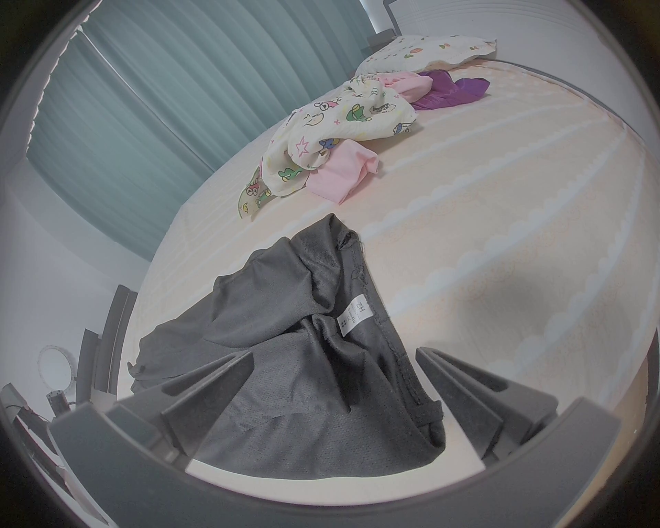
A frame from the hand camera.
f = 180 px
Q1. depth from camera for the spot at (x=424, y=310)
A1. 4.6 inches

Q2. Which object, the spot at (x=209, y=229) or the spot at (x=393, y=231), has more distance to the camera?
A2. the spot at (x=209, y=229)

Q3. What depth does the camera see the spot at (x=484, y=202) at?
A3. 5.1 inches

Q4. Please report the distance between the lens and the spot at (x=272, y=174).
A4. 9.7 inches

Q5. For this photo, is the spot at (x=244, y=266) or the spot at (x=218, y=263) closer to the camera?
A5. the spot at (x=244, y=266)

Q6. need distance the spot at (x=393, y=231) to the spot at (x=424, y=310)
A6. 3.1 inches

